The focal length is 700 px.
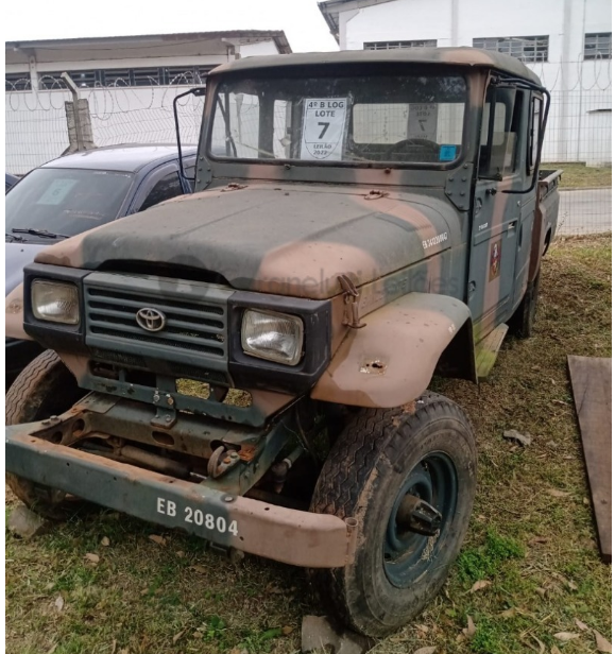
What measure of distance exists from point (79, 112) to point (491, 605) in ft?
31.3

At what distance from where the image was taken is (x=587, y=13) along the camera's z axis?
18203mm

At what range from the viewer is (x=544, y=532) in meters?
3.36

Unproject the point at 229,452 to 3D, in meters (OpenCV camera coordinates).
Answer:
(-0.28, 0.45, 2.48)

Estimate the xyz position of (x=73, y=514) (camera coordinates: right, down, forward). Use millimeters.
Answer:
(-1149, 922, 3438)

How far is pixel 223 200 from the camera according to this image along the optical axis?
3359mm

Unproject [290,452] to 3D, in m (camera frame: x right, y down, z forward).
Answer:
(-0.07, 0.51, 2.84)

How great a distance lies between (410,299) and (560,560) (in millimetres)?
1394

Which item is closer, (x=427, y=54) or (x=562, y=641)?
(x=562, y=641)

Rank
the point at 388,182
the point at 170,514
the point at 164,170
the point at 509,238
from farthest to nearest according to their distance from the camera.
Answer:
the point at 164,170
the point at 509,238
the point at 388,182
the point at 170,514

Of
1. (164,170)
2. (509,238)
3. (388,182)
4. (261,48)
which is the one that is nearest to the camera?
(388,182)

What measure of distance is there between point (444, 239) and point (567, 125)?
15927mm

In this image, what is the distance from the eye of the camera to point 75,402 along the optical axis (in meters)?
3.27

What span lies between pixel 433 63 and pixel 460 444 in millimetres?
1814

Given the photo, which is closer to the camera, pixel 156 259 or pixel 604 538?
pixel 156 259

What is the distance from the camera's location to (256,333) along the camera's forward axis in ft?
7.83

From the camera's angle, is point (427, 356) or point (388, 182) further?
point (388, 182)

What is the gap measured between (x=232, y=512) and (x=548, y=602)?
4.96 ft

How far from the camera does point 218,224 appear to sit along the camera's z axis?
2.84 meters

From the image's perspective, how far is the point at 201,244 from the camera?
101 inches

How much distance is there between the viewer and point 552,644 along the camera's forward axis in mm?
2697

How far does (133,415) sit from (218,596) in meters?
0.85

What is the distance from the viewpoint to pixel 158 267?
2662mm
